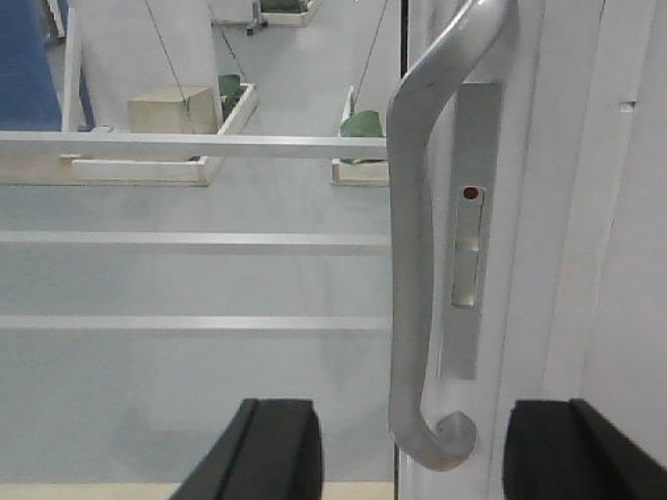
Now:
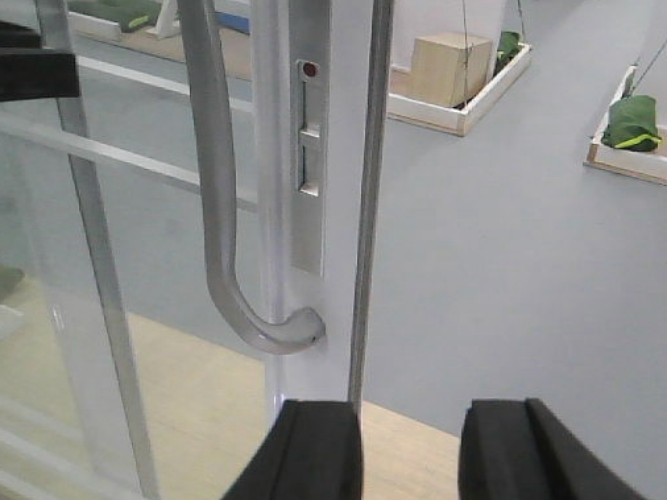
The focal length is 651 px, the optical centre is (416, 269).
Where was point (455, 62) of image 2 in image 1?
[177, 116]
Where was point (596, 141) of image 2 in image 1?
[336, 161]
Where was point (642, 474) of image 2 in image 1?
hidden
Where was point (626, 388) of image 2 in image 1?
hidden
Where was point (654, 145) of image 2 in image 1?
hidden
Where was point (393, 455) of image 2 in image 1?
out of view
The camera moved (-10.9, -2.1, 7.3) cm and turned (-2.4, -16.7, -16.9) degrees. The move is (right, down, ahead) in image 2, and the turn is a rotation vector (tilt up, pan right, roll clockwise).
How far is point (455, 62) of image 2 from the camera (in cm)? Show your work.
Match in image 1: (177, 116)
Lens distortion: small
Corrected for the turn = (177, 116) rotated by (2.4, 16.7, 16.9) degrees = (428, 62)
Parallax in x = 428 - 455 = -27 px
Pixels from centre = 428 - 416 = 12 px
Depth = (focal length × move right - pixels from centre × move ahead) / parallax = (651 × (-10.9) - 12 × 7.3) / (-27) = (-7095.9 - 87.6) / (-27) = -7183.5 / (-27) = 266.1 cm
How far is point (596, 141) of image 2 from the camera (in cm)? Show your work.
Match in image 1: (336, 161)
Lens distortion: small
Corrected for the turn = (336, 161) rotated by (2.4, 16.7, 16.9) degrees = (565, 141)
Parallax in x = 565 - 596 = -31 px
Pixels from centre = 565 - 416 = 149 px
Depth = (focal length × move right - pixels from centre × move ahead) / parallax = (651 × (-10.9) - 149 × 7.3) / (-31) = (-7095.9 - 1087.7) / (-31) = -8183.6 / (-31) = 264.0 cm
